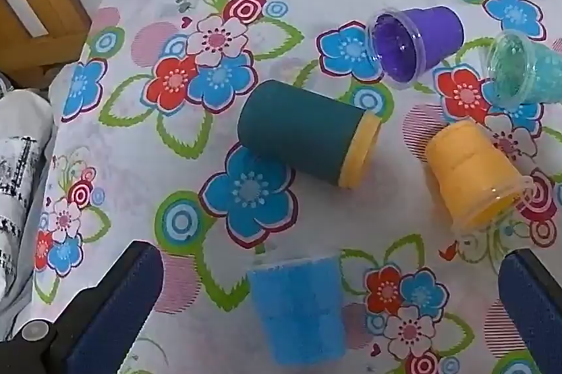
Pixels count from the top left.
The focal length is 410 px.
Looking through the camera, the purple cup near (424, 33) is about 357mm away.
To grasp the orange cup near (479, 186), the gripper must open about 59mm.
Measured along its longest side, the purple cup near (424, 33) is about 93mm.
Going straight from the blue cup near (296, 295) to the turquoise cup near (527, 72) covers 274mm.
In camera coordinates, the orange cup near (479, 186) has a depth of 283mm.
